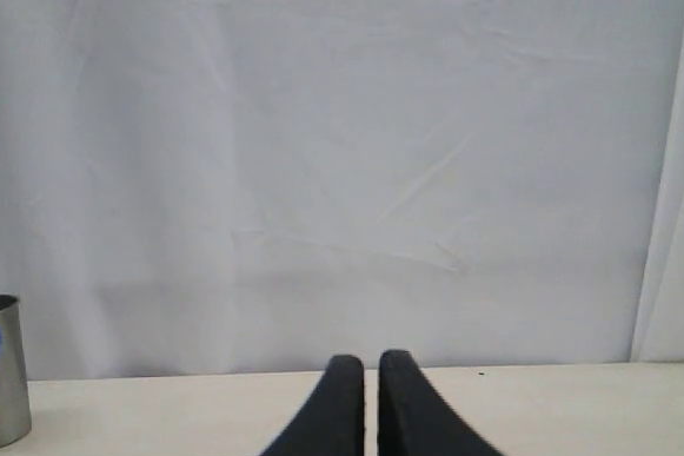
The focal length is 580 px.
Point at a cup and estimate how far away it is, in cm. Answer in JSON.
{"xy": [4, 417], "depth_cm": 62.1}
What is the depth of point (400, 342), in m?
0.75
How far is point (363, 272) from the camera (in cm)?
73.1
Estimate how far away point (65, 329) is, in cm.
77.7
